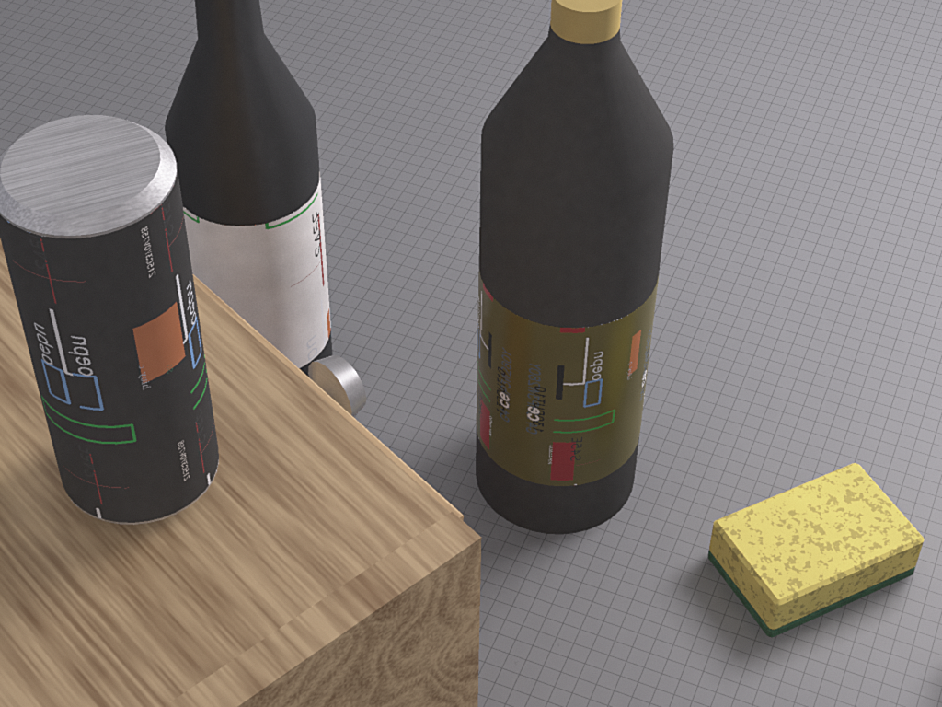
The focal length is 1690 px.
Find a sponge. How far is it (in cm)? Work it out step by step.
Pixel: (813, 549)
Edge pixels: (729, 585), (898, 510)
Span in pixels = sqrt((898 - 729)^2 + (585 - 510)^2) = 185 px
Physical span ≈ 9.6 cm
Depth = focal length * physical span / span in pixels = 1690 * 9.6 / 185 = 87.7 cm
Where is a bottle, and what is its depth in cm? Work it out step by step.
Pixel: (568, 275)
Edge pixels: (478, 265), (659, 268)
Span in pixels = sqrt((659 - 478)^2 + (268 - 265)^2) = 181 px
Physical span ≈ 8.6 cm
Depth = focal length * physical span / span in pixels = 1690 * 8.6 / 181 = 80.3 cm
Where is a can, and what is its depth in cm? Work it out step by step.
Pixel: (110, 314)
Edge pixels: (24, 332), (197, 306)
Span in pixels = sqrt((197 - 24)^2 + (332 - 306)^2) = 175 px
Physical span ≈ 5.2 cm
Depth = focal length * physical span / span in pixels = 1690 * 5.2 / 175 = 50.2 cm
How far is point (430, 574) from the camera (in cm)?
54.7
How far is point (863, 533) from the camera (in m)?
0.869
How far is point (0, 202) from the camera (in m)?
0.473
